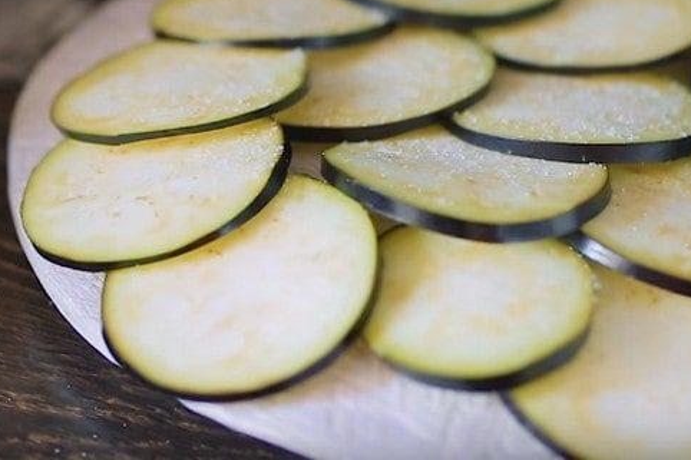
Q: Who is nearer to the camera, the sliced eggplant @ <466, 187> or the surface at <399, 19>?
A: sliced eggplant @ <466, 187>
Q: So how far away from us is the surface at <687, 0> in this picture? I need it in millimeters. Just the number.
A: 573
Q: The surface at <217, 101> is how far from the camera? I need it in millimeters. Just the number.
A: 493
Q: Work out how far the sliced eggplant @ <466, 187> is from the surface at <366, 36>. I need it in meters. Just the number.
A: 0.099
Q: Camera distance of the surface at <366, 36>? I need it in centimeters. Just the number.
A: 53.9
